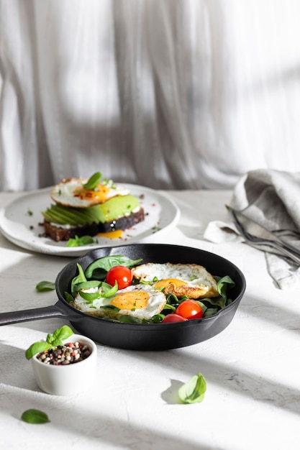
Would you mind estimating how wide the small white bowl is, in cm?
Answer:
5.6
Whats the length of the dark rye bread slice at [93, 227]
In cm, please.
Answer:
12.7
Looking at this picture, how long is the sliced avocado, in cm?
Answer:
11.9
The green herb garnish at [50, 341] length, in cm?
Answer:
4.7
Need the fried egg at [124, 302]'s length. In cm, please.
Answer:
8.9
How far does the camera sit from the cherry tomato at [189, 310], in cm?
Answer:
91.6
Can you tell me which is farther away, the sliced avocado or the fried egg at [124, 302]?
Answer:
sliced avocado
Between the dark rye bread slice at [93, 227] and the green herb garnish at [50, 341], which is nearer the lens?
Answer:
green herb garnish
